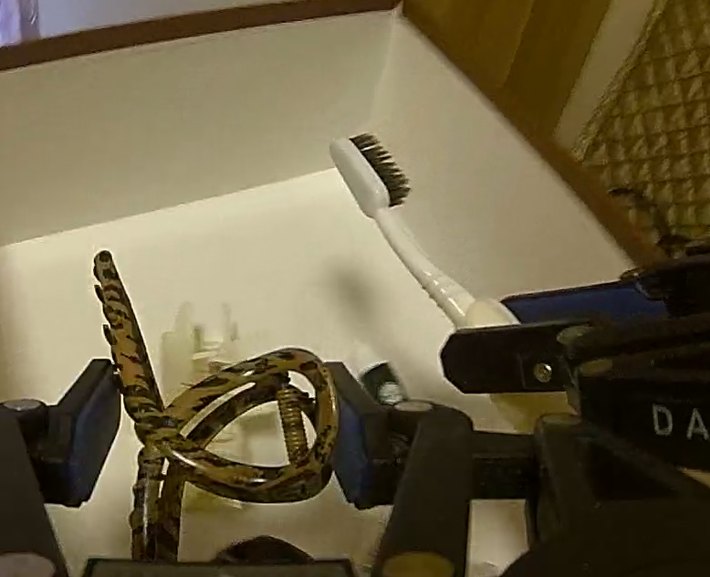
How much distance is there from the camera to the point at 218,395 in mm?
143

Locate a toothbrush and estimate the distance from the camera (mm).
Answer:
(365, 179), 219 mm

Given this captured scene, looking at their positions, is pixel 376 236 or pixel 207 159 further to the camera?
pixel 376 236

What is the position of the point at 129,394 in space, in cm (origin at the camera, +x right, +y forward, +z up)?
(-4.8, 14.0, -2.4)

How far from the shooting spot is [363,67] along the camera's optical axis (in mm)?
339

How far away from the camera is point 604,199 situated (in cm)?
25.7

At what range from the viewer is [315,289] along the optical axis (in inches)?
13.49

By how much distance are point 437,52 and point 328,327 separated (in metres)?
0.141

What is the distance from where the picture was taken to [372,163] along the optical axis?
0.221 metres

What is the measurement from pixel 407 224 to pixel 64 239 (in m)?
0.186

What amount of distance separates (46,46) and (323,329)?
182 millimetres

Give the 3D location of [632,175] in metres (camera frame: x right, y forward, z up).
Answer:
(0.357, 0.805, 0.131)

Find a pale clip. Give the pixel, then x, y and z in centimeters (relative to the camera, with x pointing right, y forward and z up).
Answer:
[200,342], at (-7.0, 30.7, -2.5)

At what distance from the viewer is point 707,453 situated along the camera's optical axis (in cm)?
10.9

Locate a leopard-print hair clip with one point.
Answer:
(233, 434)

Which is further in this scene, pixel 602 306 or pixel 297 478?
pixel 602 306

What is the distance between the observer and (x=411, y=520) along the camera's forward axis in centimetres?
7.6

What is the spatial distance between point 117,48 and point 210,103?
0.059 m

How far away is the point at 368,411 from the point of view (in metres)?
0.117

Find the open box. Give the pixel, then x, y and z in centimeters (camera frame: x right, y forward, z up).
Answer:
(140, 140), at (-10.0, 30.3, 6.9)

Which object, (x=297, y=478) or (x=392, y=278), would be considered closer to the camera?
(x=297, y=478)
